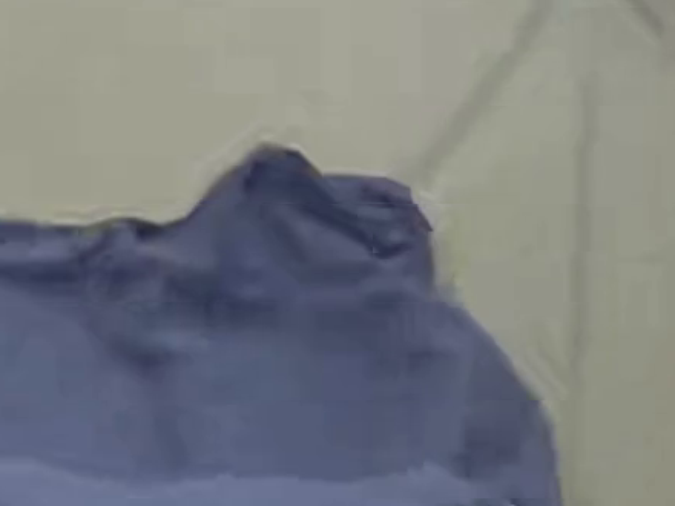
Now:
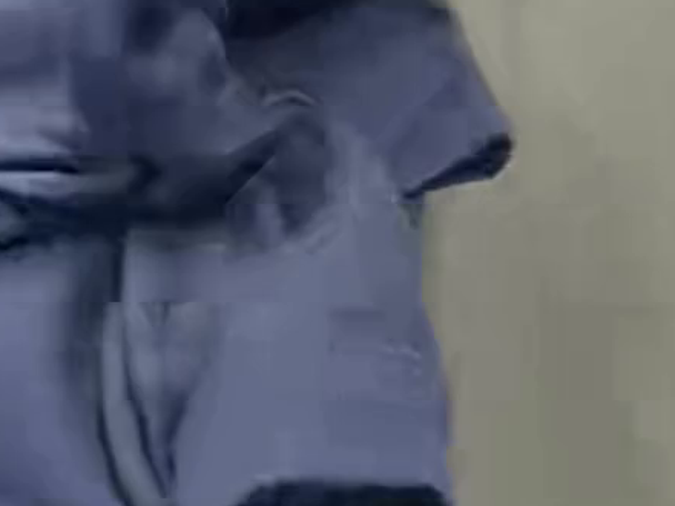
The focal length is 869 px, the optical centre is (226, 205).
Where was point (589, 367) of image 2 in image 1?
out of view
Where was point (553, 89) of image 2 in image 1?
out of view
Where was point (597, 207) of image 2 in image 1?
out of view
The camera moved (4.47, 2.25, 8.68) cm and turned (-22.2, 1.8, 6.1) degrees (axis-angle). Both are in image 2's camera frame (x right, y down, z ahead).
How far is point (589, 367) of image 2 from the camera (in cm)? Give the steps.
Same point in image 1: out of view, so can't triangulate
Estimated depth ≈ 18.4 cm
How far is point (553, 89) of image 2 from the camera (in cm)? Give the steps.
Same point in image 1: out of view, so can't triangulate
Estimated depth ≈ 23.0 cm
